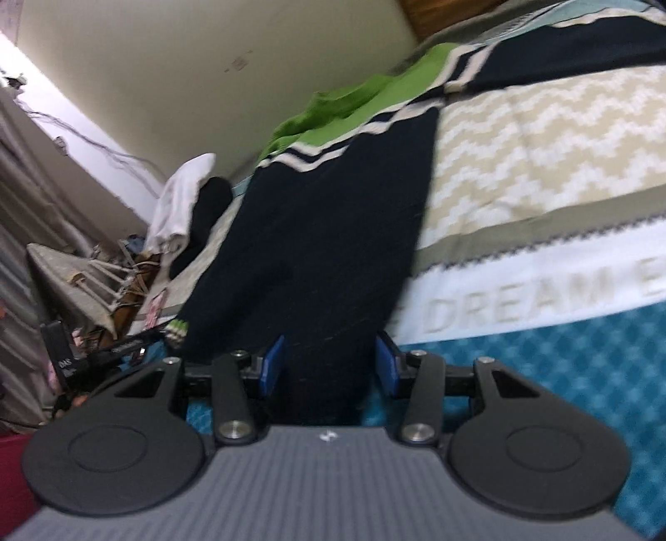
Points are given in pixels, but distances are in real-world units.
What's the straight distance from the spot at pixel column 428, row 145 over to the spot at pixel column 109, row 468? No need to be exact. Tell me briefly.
27 cm
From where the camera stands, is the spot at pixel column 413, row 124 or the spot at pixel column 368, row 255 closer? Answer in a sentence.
The spot at pixel column 368, row 255 is the nearer one.
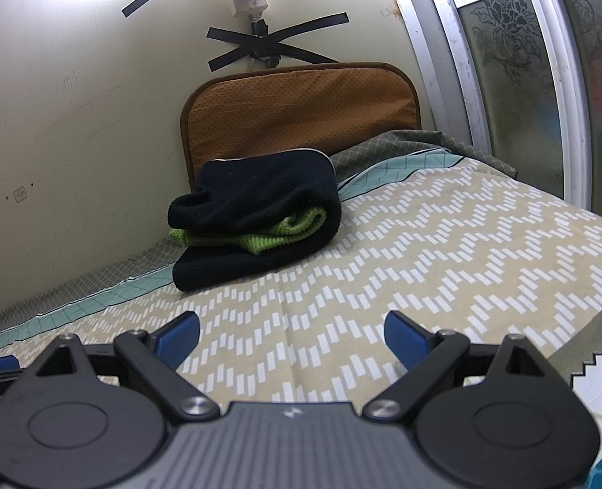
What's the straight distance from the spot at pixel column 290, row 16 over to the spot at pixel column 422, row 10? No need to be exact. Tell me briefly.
22 cm
